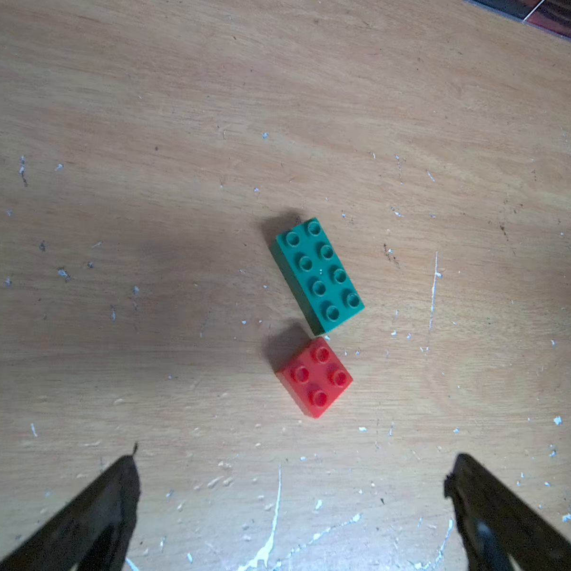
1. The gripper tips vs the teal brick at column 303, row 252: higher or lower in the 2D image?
lower
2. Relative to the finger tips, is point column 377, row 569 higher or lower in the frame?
lower
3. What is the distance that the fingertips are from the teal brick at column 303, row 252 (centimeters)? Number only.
12.9
